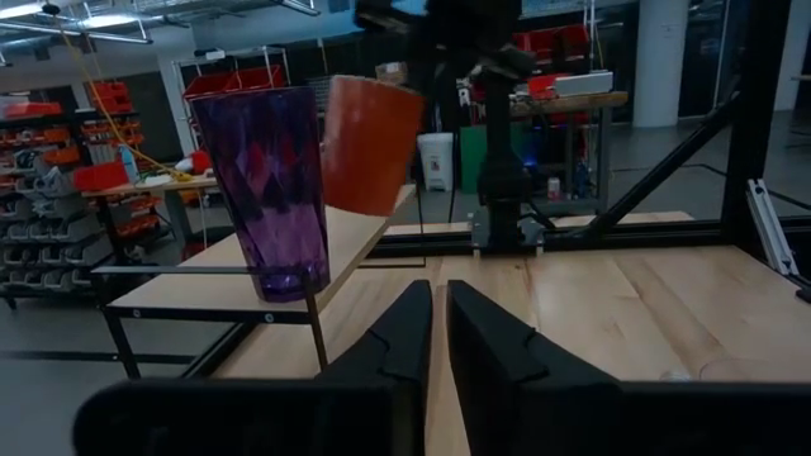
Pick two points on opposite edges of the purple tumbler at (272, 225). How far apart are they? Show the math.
Actual span ≈ 15.6 cm
Opposite edges: (252, 91), (284, 301)
Apparent span = √((284 − 252)² + (301 − 91)²) = 212 px
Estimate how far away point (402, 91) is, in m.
0.359
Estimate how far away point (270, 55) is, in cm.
428.3
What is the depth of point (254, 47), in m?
4.408
